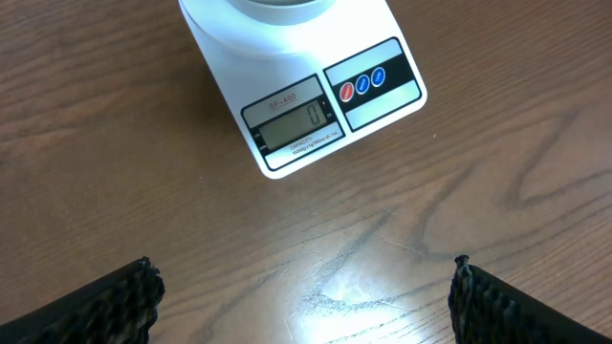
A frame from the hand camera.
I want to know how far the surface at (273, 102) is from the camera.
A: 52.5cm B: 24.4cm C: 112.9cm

B

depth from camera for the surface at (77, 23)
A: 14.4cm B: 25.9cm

B

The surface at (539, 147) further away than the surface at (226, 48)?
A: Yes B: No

A

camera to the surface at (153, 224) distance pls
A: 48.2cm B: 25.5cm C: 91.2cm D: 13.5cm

B

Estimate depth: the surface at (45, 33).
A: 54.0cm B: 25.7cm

B

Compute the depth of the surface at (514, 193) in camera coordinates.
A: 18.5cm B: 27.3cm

B

